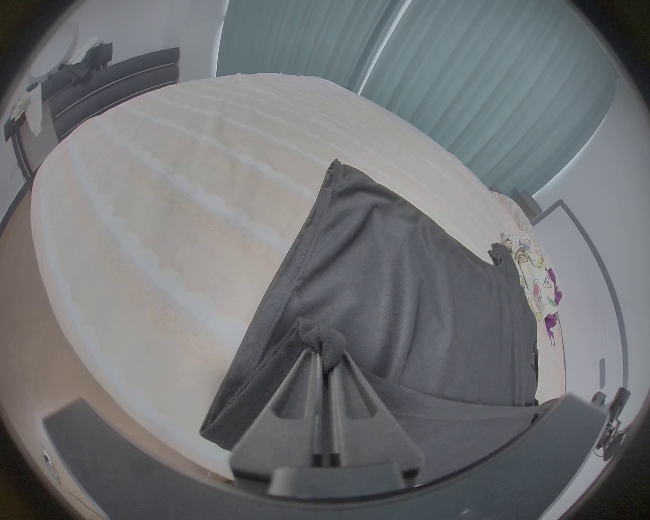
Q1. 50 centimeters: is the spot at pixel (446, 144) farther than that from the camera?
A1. yep

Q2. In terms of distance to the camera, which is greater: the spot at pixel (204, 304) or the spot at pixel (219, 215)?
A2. spot at pixel (219, 215)

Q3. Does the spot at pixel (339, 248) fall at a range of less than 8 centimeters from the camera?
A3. nope

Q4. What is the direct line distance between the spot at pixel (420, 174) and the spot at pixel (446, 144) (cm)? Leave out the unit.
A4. 130

